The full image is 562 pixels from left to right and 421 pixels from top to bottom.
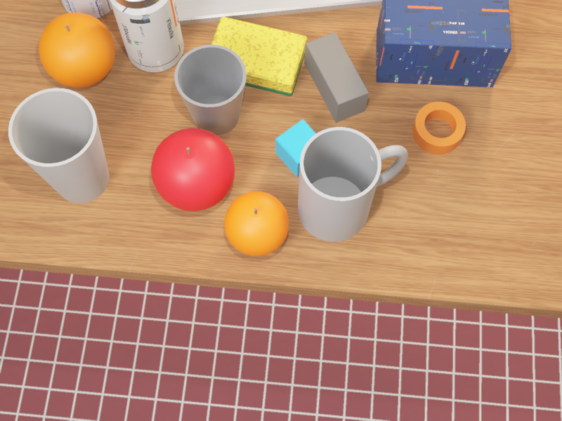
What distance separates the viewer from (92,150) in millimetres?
706

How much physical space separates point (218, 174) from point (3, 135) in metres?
0.244

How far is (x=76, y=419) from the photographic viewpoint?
1535 millimetres

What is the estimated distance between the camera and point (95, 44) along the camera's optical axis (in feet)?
2.596

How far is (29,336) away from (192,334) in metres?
0.322

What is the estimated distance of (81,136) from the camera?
2.550 ft

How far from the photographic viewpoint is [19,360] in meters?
1.576

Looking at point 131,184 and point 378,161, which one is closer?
point 378,161

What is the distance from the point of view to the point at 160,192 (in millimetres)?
753

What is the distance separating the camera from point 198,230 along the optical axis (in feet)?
2.576

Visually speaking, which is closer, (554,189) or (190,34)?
(554,189)

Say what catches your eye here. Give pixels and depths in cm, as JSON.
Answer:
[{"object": "block", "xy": [293, 144], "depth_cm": 78.0}]

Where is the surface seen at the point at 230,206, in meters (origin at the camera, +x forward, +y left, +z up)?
(0.749, 0.047, 0.004)

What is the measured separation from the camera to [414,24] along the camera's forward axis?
0.783 m

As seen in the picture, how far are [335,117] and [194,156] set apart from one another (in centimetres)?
16.6

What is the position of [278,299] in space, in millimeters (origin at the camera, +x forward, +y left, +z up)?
(1620, 5, -180)

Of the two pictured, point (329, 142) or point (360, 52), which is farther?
point (360, 52)

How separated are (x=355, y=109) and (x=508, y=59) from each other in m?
0.180
